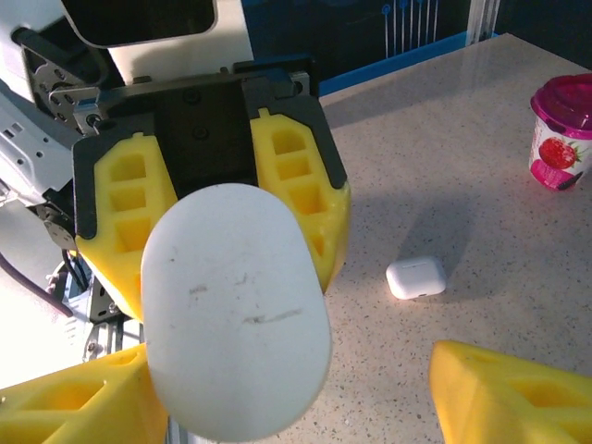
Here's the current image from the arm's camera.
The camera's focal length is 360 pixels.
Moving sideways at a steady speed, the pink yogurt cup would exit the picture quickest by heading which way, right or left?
Right
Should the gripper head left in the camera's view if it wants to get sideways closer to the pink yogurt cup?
No
